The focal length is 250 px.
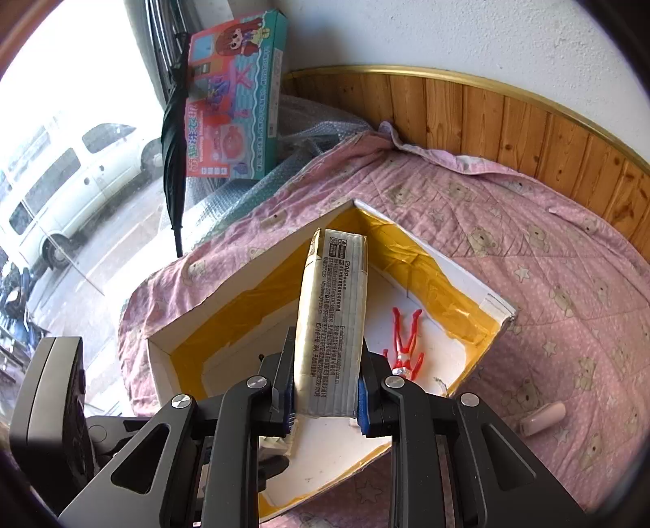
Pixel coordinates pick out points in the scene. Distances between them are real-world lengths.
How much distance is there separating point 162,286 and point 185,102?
50.7 centimetres

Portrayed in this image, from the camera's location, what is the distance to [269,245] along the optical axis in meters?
0.423

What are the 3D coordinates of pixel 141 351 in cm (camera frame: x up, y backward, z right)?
(-15.1, -35.6, -33.1)

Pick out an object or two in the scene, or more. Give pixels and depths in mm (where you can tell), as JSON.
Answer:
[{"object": "pink bear-print quilt", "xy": [549, 259]}, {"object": "cream carton", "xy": [332, 320], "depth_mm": 89}]

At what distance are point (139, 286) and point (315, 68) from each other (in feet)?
2.425

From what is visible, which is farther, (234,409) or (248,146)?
(248,146)

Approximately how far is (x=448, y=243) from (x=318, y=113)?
467 mm

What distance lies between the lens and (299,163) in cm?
57.4

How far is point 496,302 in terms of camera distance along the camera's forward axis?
178 millimetres

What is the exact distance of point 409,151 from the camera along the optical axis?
1.815 feet

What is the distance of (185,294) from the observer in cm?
40.2

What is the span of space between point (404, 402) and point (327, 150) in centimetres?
59.3

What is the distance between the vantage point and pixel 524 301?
274 millimetres

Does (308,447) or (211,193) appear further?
(211,193)

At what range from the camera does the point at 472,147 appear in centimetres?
43.1

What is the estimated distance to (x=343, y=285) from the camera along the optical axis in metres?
0.095

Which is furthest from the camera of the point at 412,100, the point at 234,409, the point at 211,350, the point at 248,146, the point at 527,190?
the point at 248,146

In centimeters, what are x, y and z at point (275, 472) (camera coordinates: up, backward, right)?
(-13.5, -12.3, -3.0)
